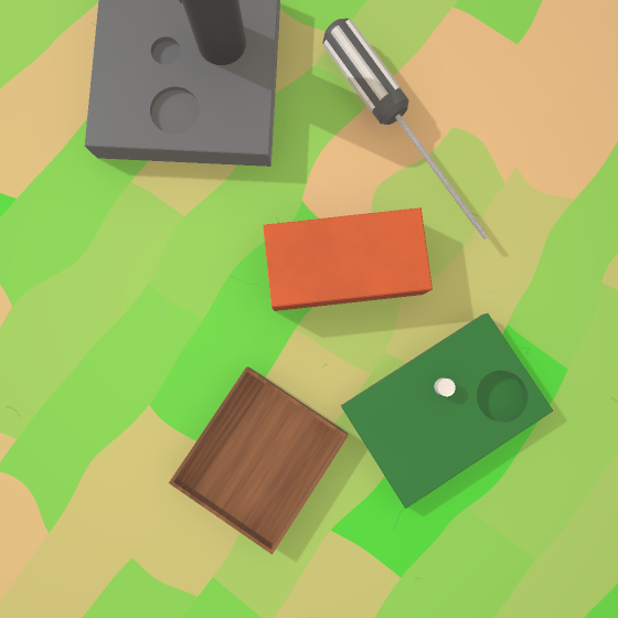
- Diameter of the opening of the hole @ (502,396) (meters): 0.028
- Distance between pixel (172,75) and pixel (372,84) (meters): 0.110
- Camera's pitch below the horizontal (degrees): 84
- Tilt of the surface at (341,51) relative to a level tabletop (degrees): 52
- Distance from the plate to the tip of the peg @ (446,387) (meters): 0.007
